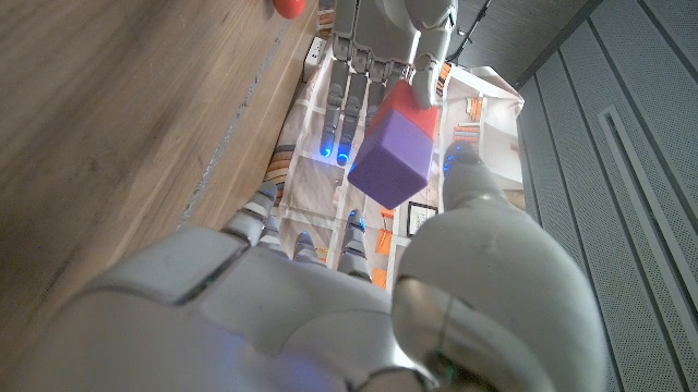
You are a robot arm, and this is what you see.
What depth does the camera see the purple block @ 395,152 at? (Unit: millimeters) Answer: 145 mm.
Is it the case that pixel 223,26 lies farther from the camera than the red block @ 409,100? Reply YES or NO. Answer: YES.
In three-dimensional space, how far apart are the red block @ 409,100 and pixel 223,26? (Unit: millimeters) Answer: 268 mm.
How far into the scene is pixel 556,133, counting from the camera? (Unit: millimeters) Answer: 1547 mm.
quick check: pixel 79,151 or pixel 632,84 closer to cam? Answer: Pixel 79,151.
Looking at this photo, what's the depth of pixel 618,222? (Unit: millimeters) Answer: 1154 mm.
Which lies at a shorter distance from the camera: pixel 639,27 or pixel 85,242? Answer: Pixel 85,242.
